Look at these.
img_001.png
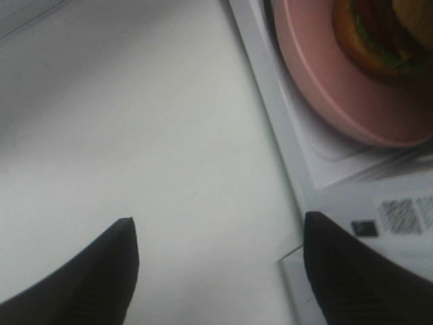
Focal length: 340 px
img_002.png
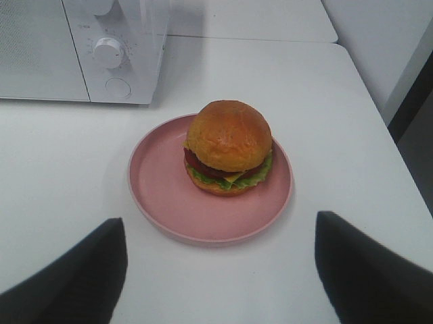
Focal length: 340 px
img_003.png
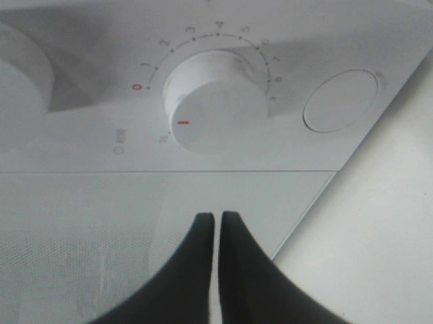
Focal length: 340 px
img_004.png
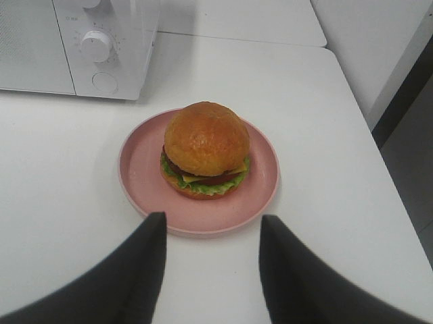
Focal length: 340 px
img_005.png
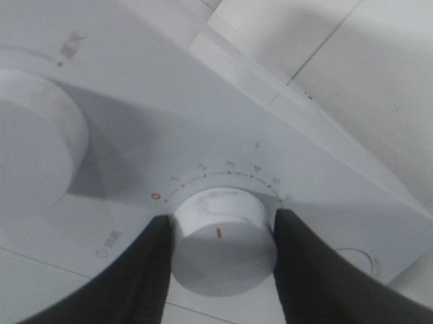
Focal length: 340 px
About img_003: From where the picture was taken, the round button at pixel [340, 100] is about 0.155 m away.
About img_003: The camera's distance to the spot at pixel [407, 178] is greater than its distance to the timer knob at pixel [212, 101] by 0.060 m.
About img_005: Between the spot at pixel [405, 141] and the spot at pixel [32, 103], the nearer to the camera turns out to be the spot at pixel [32, 103].
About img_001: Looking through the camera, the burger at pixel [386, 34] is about 0.286 m away.
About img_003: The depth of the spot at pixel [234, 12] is 0.115 m.
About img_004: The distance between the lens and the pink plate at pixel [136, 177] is 0.429 m.
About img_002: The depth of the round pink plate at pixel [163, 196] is 0.419 m.
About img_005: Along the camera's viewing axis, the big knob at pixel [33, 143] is 0.086 m out.
